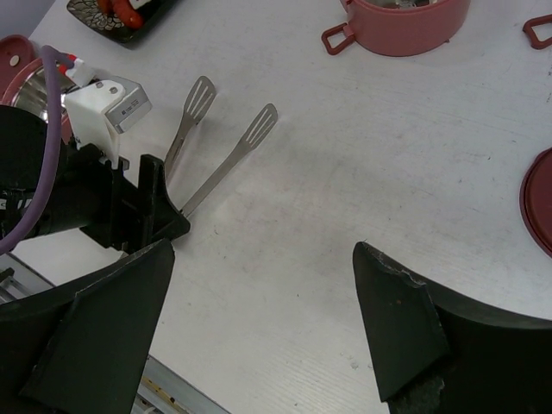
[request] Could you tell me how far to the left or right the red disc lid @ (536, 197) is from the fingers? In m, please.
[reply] 0.250 right
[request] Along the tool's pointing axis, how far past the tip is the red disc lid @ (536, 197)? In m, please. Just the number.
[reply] 0.129
